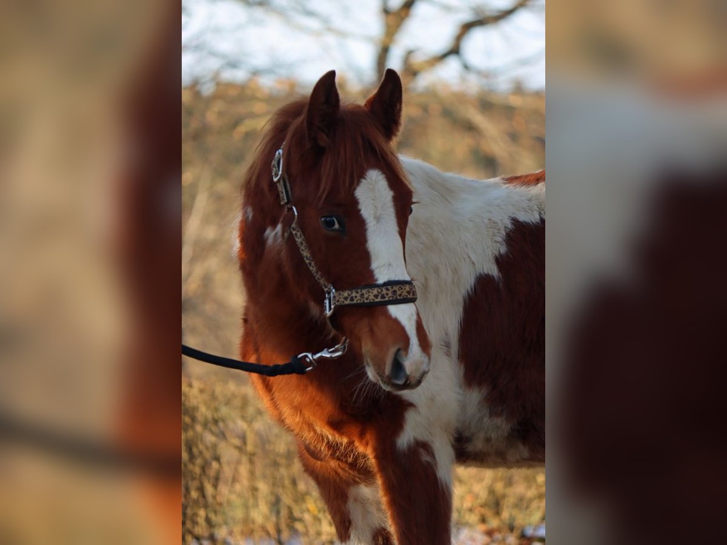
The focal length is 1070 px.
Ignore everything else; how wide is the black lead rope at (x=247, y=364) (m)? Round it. 0.02 m wide.
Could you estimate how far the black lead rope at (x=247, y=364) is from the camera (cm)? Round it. 206 cm or so.
